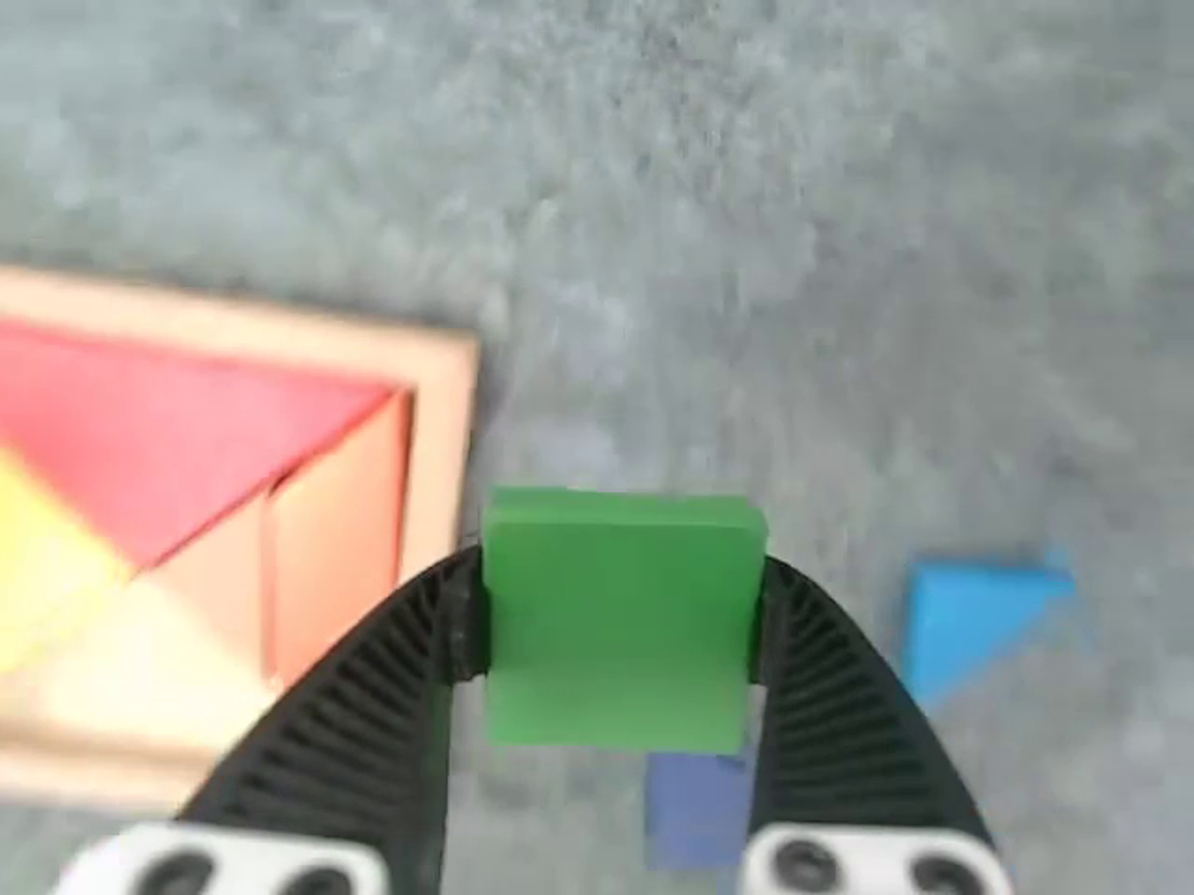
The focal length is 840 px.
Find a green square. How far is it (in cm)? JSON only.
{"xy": [624, 595], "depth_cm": 11.8}
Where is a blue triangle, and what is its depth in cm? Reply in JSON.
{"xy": [967, 610], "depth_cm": 17.1}
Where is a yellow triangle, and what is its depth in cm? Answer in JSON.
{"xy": [60, 573], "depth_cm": 16.7}
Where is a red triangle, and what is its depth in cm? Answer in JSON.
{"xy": [155, 439], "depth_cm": 15.7}
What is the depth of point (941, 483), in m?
0.164
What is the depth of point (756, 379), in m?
0.156
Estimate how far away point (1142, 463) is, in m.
0.162
